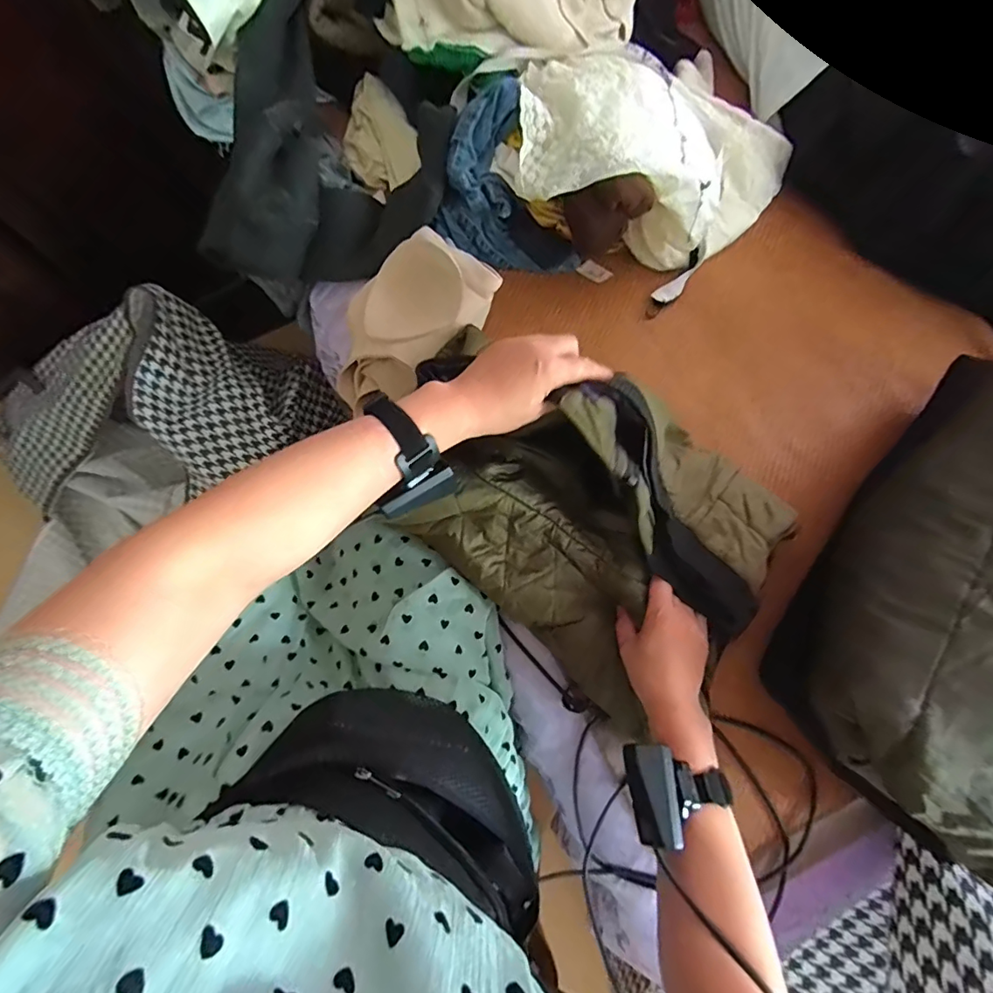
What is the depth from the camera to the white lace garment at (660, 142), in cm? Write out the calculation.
Edges: (529, 65), (742, 235)
Real size across the view ≈ 34.7 cm
Size in pixels = √((742 − 529)² + (235 − 65)²) = 273 px
Focal length ≈ 510 px
Distance = focal length × real size / size in pixels = 510 × 34.7 / 273 = 64.8 cm
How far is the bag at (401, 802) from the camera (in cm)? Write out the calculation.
Edges: (222, 791), (538, 919)
Real size across the view ≈ 28.4 cm
Size in pixels = √((538 − 222)² + (919 − 791)²) = 341 px
Distance = focal length × real size / size in pixels = 510 × 28.4 / 341 = 42.5 cm
